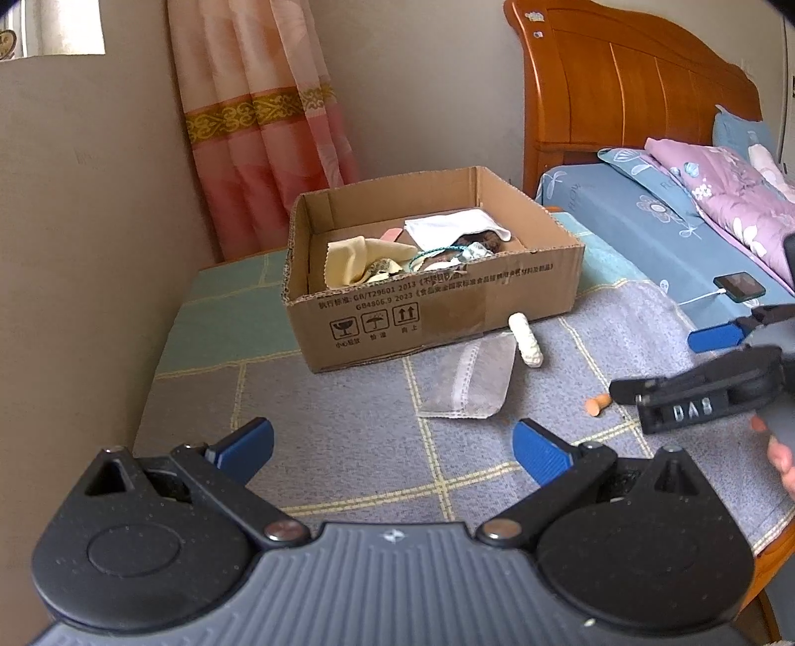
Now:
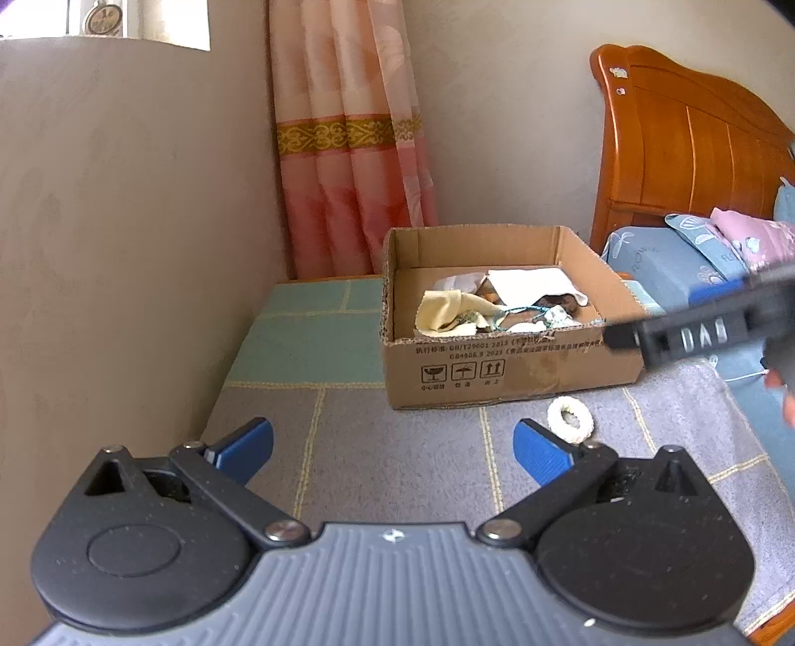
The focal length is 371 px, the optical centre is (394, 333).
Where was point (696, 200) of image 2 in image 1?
[629, 133]
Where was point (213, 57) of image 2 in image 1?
[110, 60]
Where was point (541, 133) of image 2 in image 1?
[460, 85]
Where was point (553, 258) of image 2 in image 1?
[473, 199]
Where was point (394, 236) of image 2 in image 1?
[304, 201]
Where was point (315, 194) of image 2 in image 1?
[231, 177]
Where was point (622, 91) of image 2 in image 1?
[540, 34]
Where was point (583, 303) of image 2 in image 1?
[506, 239]
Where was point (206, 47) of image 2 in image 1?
[102, 51]
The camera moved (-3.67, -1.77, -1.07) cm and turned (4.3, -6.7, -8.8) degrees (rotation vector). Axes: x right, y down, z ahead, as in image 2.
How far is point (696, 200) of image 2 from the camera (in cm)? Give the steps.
Match in image 1: (629, 133)
Lens distortion: too large to triangulate
Estimated depth ≈ 89.7 cm
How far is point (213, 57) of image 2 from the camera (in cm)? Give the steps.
Match in image 1: (110, 60)
Lens distortion: too large to triangulate
Estimated depth ≈ 33.6 cm
